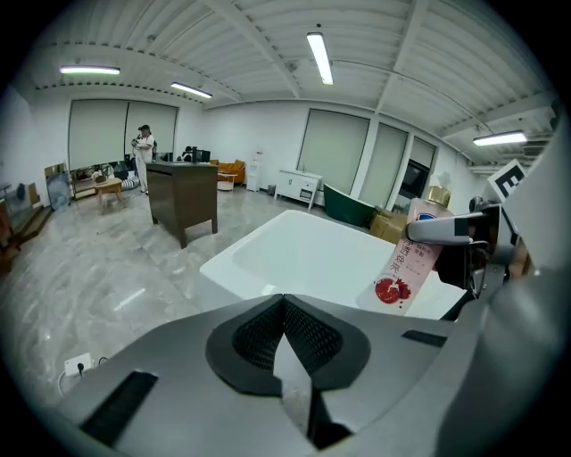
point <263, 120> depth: 315.0 centimetres.
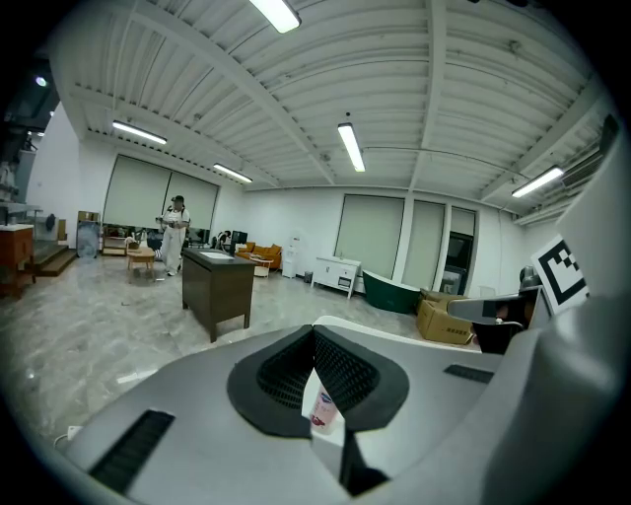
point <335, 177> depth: 351.7 centimetres.
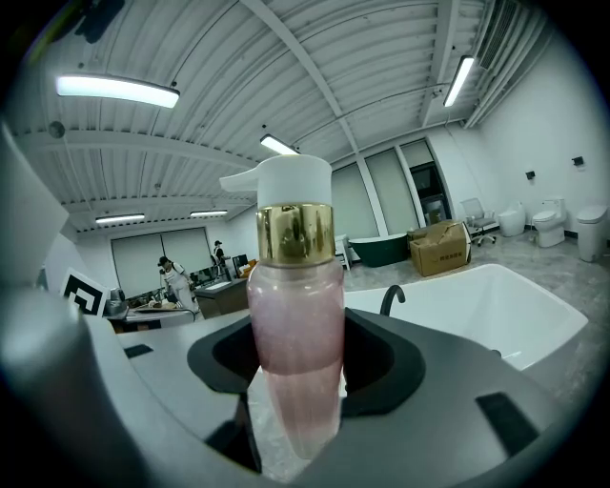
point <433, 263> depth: 165.4 centimetres.
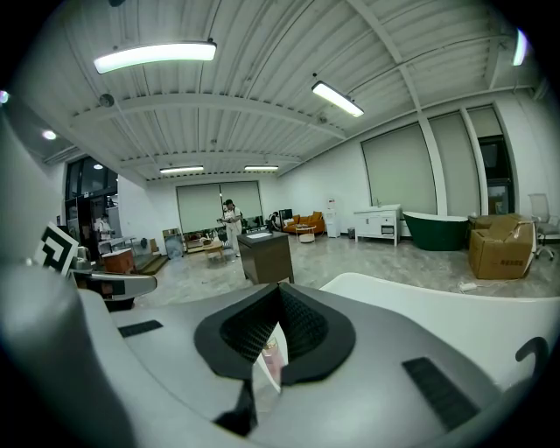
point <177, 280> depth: 206.1 centimetres.
